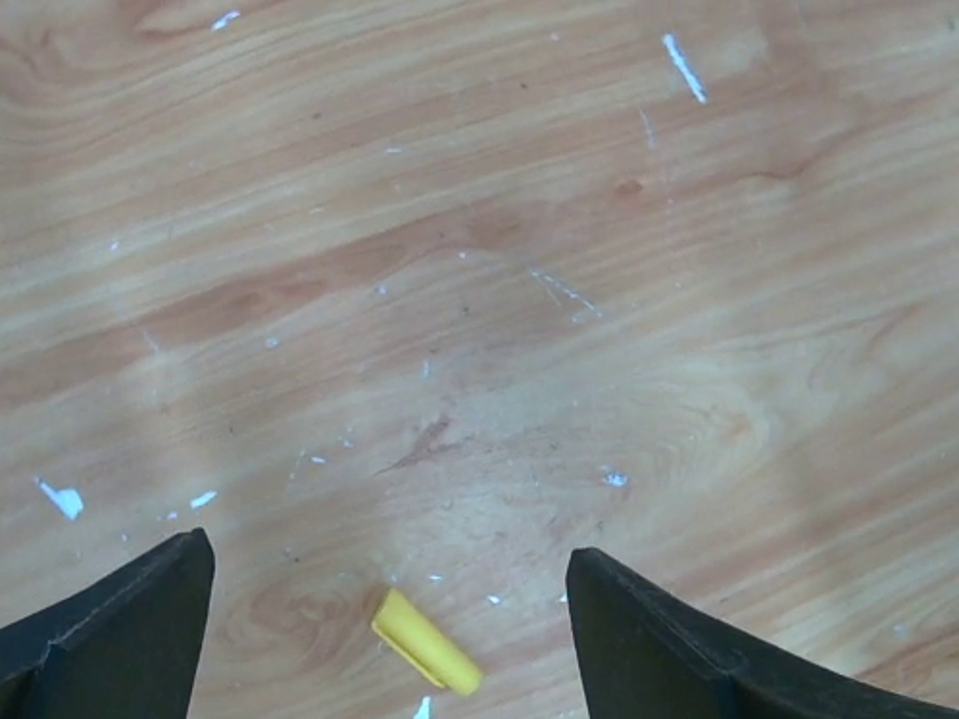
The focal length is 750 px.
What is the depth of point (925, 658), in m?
0.27
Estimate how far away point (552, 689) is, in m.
0.25
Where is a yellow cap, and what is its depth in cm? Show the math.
Location: (406, 631)
Edges: (380, 605), (471, 691)
Size in pixels = √((471 − 380)² + (691 − 605)²) = 125 px
Real size ≈ 4.0 cm
Distance = focal length × real size ÷ size in pixels = 750 × 4.0 ÷ 125 = 24.0 cm
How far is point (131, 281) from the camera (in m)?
0.23
